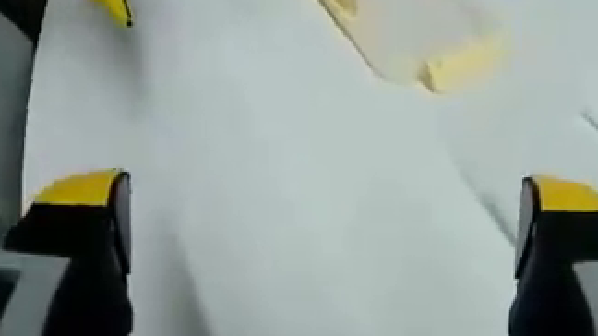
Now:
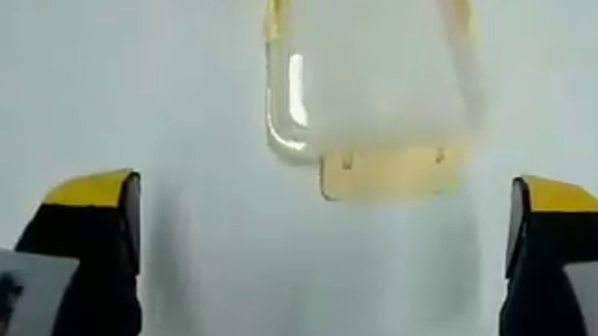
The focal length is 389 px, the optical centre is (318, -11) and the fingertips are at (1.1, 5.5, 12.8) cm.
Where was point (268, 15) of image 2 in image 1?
[333, 10]
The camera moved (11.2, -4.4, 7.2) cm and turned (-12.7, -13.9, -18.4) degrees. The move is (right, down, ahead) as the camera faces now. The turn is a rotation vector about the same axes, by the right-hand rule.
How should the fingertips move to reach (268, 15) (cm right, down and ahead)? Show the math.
Match in image 1: (333, 10)
Lens distortion: small
With the camera's turn undone = (333, 10) rotated by (12.7, 13.9, 18.4) degrees = (436, -57)
Disparity in x = 436 - 268 = 168 px
Pixels from centre = 436 - 318 = 118 px
Depth = (focal length · move right - pixels from centre · move ahead) / disparity = (389 · 11.2 - 118 · 7.2) / 168 = (4356.8 - 849.6) / 168 = 3507.2 / 168 = 20.9 cm
Right of the camera = (x - centre x) · depth / focal length = (268 - 318) · 20.9 / 389 = -2.7 cm
Down from the camera = (y - centre y) · depth / focal length = (15 - (-11)) · 20.9 / 389 = 1.4 cm
From the fingertips = (right, down, depth) - fingertips = (-2.7, 1.4, 20.9) - (1.1, 5.5, 12.8) = (-3.8, -4.1, 8.1) cm
Would the fingertips close on that exact spot? no
